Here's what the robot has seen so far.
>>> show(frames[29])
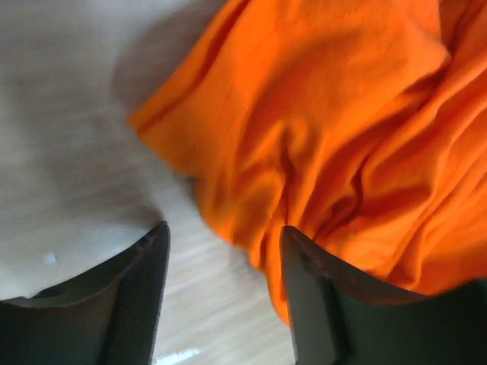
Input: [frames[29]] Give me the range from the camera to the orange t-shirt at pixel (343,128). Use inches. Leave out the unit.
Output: 5.2
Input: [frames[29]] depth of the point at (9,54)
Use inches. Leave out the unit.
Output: 3.5
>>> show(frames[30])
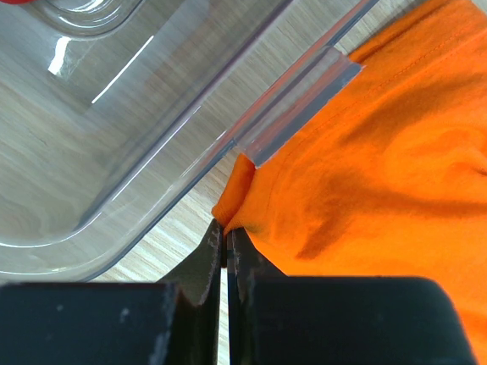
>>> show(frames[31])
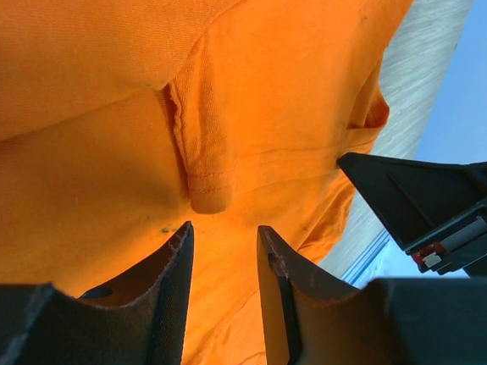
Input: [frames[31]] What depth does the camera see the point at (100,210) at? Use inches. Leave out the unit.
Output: 4.8
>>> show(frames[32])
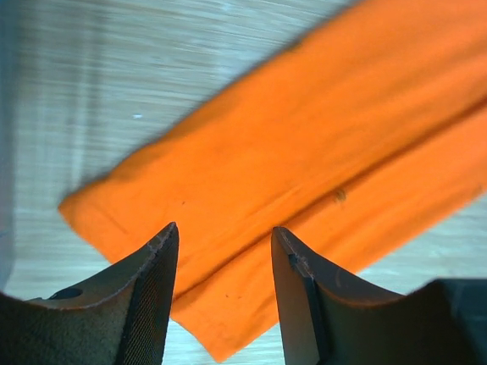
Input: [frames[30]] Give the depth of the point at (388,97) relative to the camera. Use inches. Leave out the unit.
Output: 6.8
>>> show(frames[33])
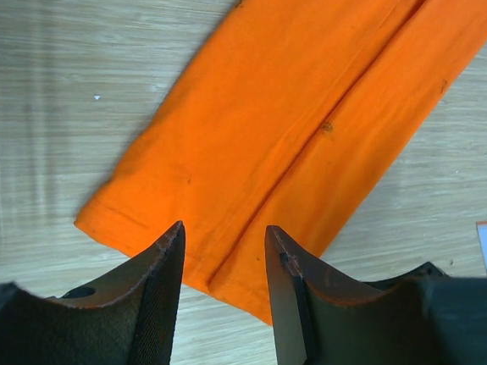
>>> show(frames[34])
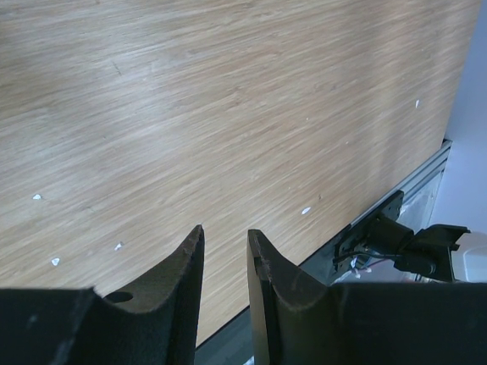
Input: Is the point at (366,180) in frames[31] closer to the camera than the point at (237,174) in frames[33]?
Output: yes
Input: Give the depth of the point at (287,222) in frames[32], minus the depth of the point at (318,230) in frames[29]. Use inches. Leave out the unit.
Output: 5.4
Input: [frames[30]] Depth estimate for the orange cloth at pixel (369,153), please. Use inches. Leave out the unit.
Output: 6.9
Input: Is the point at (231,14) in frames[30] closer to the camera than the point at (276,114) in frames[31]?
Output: yes
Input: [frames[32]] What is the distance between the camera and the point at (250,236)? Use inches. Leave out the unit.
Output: 11.6
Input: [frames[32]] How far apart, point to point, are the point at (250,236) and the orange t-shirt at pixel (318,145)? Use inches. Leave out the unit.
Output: 3.8
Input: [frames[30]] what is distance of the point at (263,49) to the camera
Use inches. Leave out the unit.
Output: 6.6
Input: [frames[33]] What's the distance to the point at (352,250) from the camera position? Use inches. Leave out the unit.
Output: 14.4
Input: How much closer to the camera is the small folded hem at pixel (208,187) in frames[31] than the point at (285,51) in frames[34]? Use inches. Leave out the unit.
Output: 6.1
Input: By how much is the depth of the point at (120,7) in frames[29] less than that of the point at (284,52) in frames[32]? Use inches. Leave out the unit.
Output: 5.8
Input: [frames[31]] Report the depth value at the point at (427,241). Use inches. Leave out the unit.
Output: 8.4
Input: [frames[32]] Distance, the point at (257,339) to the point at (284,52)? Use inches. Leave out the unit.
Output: 10.9
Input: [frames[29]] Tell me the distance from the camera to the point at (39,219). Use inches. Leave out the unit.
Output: 4.6
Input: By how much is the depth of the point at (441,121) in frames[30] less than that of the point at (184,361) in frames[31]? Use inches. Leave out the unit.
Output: 2.2
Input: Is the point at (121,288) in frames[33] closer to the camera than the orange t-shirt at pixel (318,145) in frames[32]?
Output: yes
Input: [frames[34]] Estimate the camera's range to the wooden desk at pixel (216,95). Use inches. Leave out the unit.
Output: 10.8
